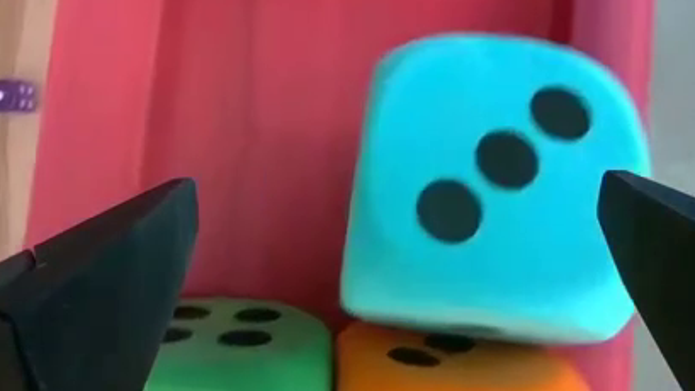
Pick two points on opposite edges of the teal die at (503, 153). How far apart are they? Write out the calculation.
Real size ≈ 8.7 cm
Edges: (482, 338), (517, 37)
Size in pixels = √((517 − 482)² + (338 − 37)²) = 303 px
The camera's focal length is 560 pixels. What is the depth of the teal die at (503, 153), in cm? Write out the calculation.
Distance from the camera = focal length × real size ÷ size in pixels = 560 × 8.7 ÷ 303 = 16.1 cm
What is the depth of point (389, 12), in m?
0.239
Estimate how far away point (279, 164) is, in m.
0.233
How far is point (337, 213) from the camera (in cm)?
23.3
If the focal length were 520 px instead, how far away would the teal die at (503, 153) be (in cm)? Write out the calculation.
Distance from the camera = focal length × real size ÷ size in pixels = 520 × 8.7 ÷ 303 = 14.9 cm
